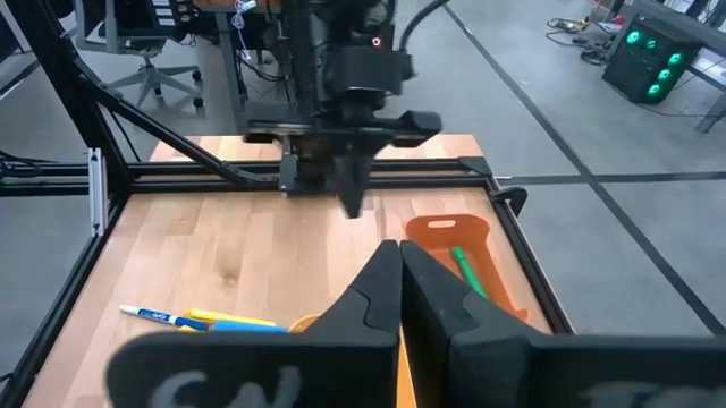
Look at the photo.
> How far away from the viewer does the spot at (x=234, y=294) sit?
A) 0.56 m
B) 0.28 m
A)
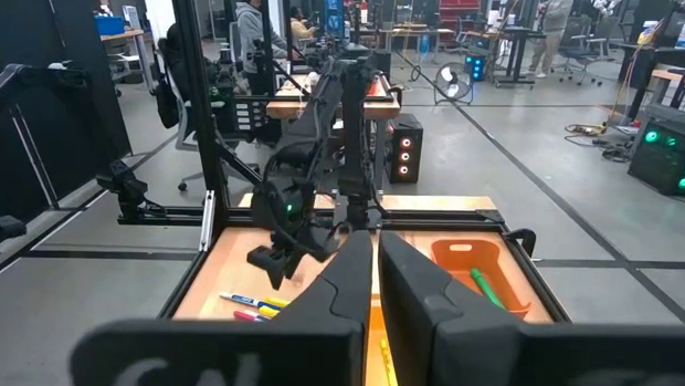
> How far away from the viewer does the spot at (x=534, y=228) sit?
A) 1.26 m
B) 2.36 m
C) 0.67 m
B)
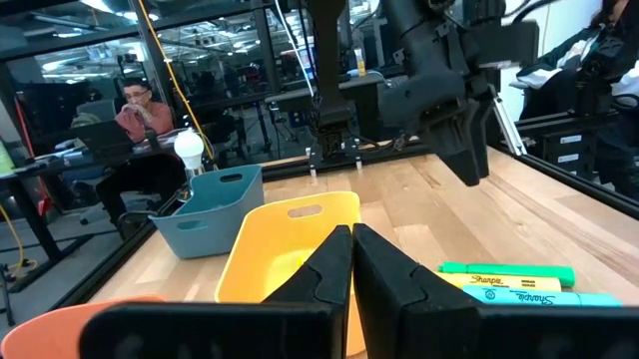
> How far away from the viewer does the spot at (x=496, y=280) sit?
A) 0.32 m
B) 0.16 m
A)
